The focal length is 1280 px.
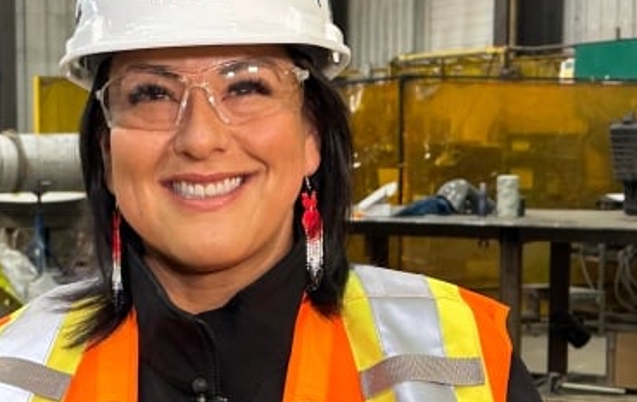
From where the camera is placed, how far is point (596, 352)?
27.4 ft

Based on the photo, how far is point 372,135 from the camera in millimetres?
8926

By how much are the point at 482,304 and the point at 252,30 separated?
15.9 inches

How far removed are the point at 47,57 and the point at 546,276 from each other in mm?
8962

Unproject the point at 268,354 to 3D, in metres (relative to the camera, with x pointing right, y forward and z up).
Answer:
(-0.05, 1.33, -0.16)

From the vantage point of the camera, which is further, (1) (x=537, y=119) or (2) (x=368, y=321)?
(1) (x=537, y=119)

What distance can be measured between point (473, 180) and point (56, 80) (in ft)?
21.3

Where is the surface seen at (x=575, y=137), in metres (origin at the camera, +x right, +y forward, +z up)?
(1.74, 8.98, 0.43)

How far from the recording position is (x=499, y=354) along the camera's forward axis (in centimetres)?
137

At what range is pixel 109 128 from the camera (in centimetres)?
144

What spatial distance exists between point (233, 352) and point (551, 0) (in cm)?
1216

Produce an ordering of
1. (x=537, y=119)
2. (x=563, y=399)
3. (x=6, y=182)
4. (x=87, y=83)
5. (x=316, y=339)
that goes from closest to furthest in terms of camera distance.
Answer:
(x=316, y=339) → (x=87, y=83) → (x=563, y=399) → (x=537, y=119) → (x=6, y=182)

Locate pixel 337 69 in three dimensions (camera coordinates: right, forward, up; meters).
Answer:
(0.02, 1.59, 0.16)

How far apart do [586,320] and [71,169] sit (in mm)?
4394

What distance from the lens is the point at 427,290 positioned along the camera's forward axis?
1459mm

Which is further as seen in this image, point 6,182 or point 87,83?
point 6,182

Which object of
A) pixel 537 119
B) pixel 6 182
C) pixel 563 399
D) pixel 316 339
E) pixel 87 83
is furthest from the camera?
pixel 6 182

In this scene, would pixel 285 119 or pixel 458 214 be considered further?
pixel 458 214

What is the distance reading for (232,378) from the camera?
4.31ft

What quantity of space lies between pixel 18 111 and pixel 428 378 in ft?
51.0

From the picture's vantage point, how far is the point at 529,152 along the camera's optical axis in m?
8.94

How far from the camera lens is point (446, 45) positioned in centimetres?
1482

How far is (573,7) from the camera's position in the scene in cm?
1286
